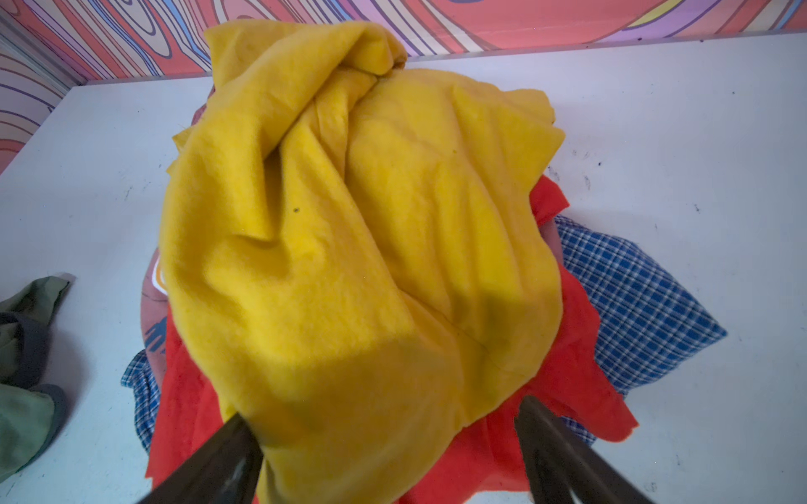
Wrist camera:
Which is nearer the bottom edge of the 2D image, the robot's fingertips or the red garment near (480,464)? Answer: the red garment near (480,464)
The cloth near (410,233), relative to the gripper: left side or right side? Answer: right
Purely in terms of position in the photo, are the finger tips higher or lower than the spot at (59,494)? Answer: higher
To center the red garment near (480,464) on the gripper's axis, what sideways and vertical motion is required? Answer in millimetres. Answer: right: 48 / down: 65
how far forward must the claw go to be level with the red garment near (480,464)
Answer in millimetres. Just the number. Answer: 19
